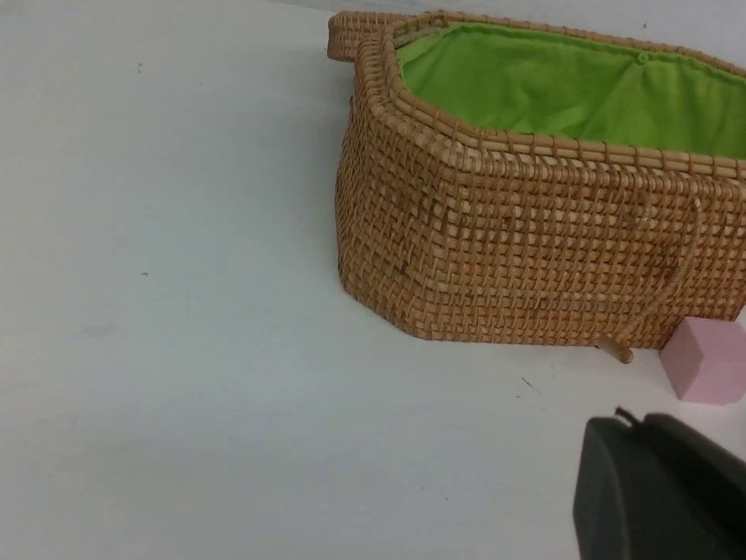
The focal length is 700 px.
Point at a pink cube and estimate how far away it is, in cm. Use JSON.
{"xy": [713, 366], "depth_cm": 37.9}
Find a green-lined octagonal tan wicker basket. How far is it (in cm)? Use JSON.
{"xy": [586, 176], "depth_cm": 33.4}
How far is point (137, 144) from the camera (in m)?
0.491
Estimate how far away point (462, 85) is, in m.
0.458
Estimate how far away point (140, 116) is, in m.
0.518
